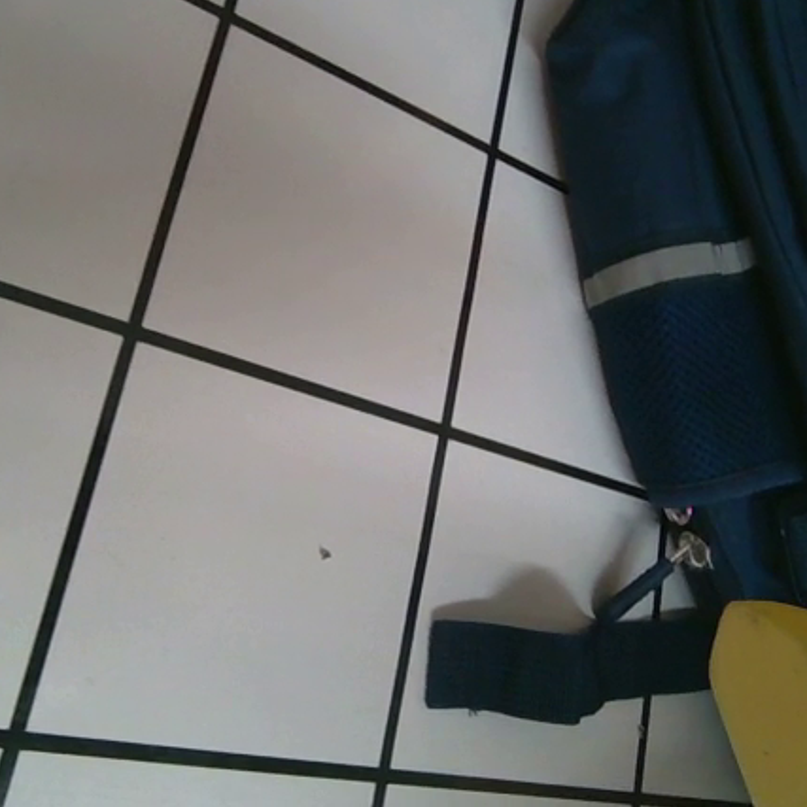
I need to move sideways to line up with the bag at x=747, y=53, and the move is 5.2 inches right.
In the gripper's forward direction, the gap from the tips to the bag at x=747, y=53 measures 7.7 inches.
